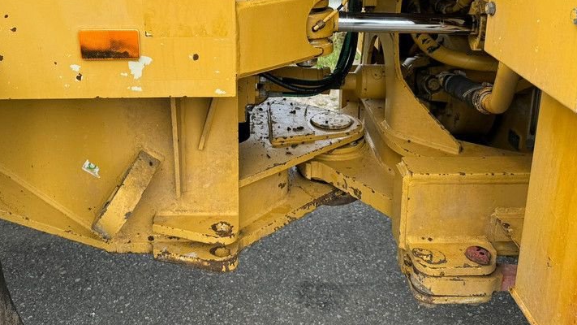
(1) Does the chrome cylinder rod at (x=405, y=23) fit in 2 cm of space side to side?
Solution: no
(2) Could you work out the distance between the chrome cylinder rod at (x=405, y=23) and the orange reflector light at (x=109, y=45) in cm?
Solution: 78 cm
(3) Okay, and how long is the orange reflector light at (x=109, y=45) in cm?
Solution: 12 cm
(4) Out of the chrome cylinder rod at (x=405, y=23) and the orange reflector light at (x=109, y=45), which is closer in?
Solution: the orange reflector light
